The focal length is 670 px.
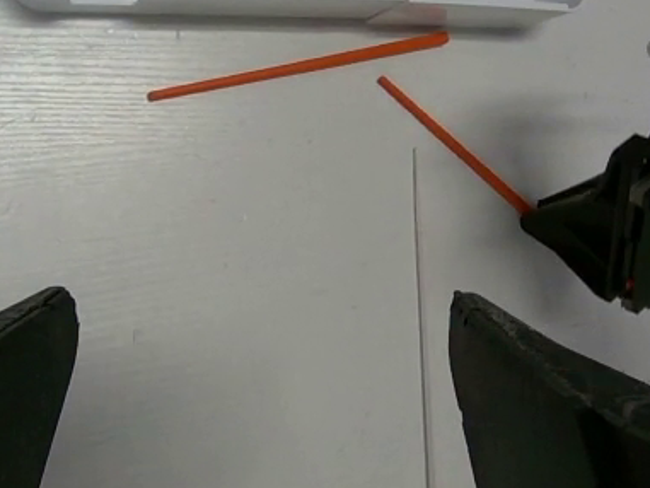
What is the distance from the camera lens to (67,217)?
30.8cm

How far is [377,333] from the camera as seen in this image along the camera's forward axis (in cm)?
39.5

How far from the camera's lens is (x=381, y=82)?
15.26 inches

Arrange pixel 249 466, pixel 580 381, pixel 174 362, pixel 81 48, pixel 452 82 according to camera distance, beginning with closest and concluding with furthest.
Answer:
pixel 580 381 < pixel 81 48 < pixel 174 362 < pixel 249 466 < pixel 452 82

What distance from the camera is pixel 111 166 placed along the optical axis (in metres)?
0.317

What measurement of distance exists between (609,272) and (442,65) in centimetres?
15.4

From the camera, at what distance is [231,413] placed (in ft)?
1.155

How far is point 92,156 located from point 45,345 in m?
0.203

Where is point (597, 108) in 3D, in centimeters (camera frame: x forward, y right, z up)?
(47.7, 19.1, 9.5)

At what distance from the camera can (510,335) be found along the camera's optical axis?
114 millimetres

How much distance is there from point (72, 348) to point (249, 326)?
21.3cm

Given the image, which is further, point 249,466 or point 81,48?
point 249,466

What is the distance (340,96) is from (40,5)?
0.536 feet

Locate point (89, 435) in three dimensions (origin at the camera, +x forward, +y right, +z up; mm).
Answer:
(317, -113, -92)

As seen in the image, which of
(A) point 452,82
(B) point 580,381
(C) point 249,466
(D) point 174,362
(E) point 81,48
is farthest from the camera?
(A) point 452,82

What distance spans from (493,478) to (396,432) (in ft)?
0.962

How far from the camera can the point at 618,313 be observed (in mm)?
493

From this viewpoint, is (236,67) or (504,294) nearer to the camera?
(236,67)

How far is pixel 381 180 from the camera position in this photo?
393 millimetres

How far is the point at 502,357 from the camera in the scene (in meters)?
0.114

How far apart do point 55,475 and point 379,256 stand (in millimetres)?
206

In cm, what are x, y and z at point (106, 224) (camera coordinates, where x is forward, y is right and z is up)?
(31.7, -10.6, 1.0)
